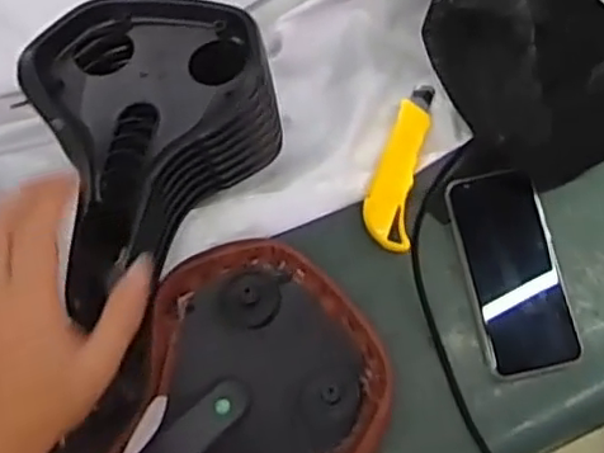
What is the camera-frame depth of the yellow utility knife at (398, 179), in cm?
64.6
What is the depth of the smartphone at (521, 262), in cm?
62.1
